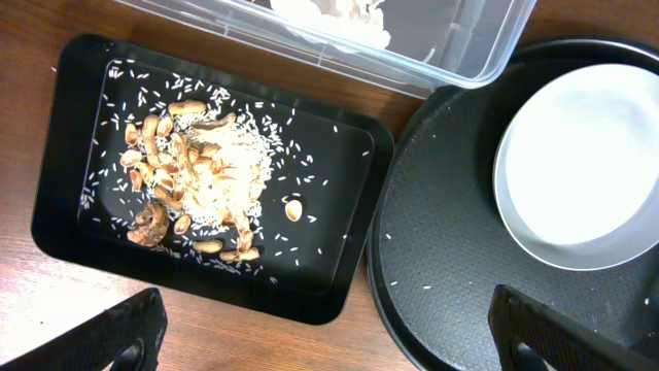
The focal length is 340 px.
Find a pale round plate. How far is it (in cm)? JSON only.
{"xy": [578, 161], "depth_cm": 31.6}
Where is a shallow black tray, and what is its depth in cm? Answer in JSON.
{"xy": [293, 292], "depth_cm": 33.1}
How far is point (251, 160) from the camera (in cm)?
30.7
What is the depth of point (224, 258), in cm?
32.0
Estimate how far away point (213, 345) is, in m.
0.341
